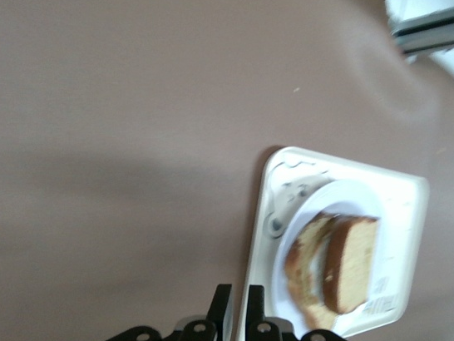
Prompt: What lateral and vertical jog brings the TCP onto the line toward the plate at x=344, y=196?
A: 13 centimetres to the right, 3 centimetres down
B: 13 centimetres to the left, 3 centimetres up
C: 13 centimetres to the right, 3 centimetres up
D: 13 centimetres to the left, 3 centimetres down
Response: C: 13 centimetres to the right, 3 centimetres up

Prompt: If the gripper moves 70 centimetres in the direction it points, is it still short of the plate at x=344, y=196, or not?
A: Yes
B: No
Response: B: No

